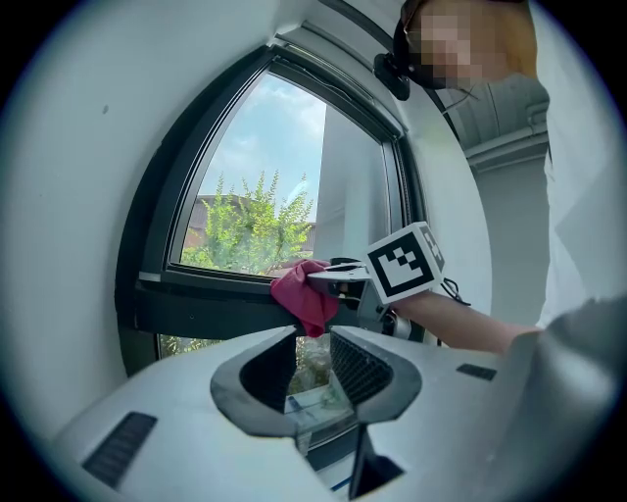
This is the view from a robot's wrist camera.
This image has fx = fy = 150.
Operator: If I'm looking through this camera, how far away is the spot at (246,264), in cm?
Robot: Looks like 29.7 centimetres.
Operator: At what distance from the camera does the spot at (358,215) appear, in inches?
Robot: 20.7 inches or so.
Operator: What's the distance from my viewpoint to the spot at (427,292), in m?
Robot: Around 0.143 metres.
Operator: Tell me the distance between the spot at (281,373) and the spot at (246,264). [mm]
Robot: ~249 millimetres
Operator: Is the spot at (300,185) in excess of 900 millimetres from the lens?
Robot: no
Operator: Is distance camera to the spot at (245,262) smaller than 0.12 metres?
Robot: no
